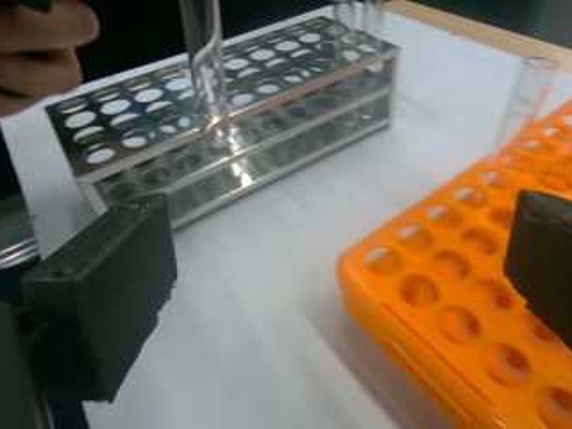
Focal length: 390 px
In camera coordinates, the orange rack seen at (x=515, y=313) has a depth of 15.7 centimeters.
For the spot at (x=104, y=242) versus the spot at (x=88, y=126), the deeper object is the spot at (x=88, y=126).
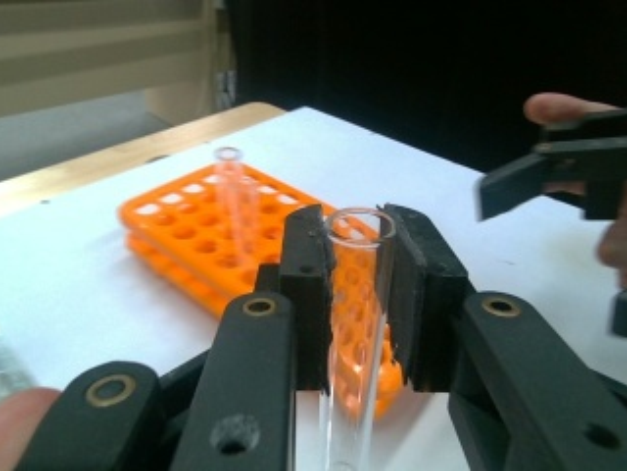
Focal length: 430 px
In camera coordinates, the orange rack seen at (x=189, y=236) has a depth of 31.2 centimeters.
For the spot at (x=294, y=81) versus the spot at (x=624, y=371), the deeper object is the spot at (x=294, y=81).
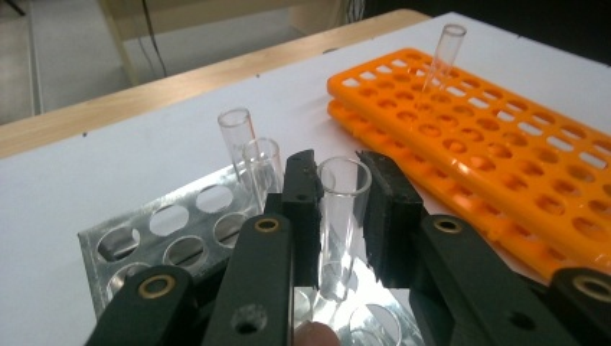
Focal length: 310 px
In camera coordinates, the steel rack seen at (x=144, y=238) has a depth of 14.2 centimeters.
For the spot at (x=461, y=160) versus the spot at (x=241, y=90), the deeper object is the spot at (x=241, y=90).
